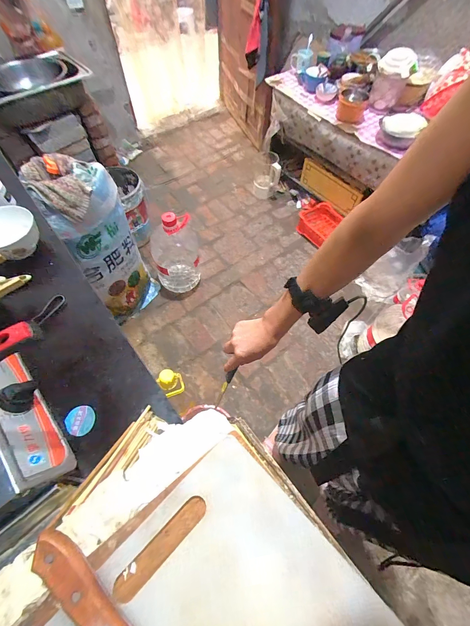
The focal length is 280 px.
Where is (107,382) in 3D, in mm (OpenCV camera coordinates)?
(-248, 135, 534)

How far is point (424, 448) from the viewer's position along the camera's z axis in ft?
0.950

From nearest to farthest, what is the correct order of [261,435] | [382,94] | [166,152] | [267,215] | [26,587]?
[26,587], [261,435], [382,94], [267,215], [166,152]

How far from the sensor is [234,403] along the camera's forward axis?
1171 mm

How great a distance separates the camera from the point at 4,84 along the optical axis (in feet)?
4.292

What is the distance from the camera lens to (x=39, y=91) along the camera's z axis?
127.1 cm

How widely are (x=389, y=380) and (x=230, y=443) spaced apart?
208 mm

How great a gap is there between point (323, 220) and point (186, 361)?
119.0 centimetres

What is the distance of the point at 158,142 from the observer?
7.659ft

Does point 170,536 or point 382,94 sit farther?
point 382,94

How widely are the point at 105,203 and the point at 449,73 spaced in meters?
1.602

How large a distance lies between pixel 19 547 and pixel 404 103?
208.0cm

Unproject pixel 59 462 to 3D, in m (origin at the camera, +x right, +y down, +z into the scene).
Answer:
(-0.264, 0.225, 0.415)

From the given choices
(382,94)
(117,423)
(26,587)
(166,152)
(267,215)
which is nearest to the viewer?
(26,587)

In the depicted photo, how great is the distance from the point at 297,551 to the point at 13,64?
222.5cm

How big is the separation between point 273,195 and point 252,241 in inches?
18.53

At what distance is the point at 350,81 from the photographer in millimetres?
1412

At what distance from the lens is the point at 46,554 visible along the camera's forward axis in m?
0.267

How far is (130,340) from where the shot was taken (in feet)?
4.372

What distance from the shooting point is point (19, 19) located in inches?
52.24

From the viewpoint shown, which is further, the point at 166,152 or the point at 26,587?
the point at 166,152

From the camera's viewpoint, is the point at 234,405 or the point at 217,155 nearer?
the point at 234,405

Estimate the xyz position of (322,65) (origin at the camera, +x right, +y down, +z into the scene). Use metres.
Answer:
(0.476, -1.340, 1.491)
